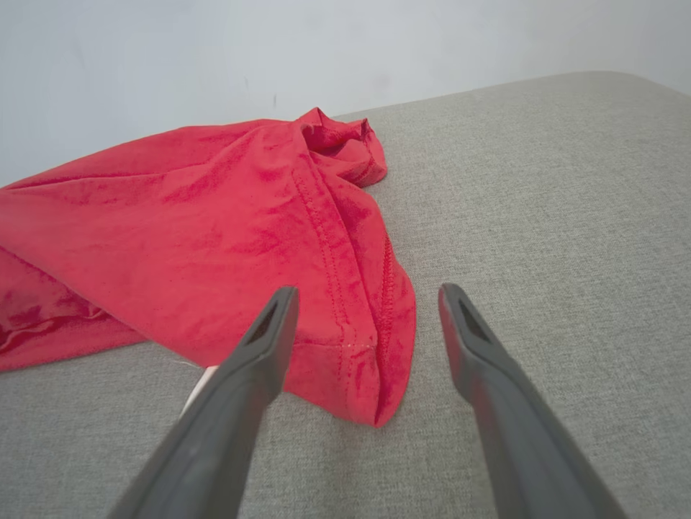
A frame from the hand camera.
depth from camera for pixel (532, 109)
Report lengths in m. 0.324 metres
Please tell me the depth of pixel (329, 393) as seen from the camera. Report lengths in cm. 14.6 centimetres
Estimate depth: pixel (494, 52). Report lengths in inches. 21.6 inches
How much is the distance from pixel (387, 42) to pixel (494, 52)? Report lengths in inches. 6.5 inches
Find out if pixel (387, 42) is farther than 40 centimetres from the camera yes
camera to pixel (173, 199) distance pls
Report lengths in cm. 28.2 centimetres
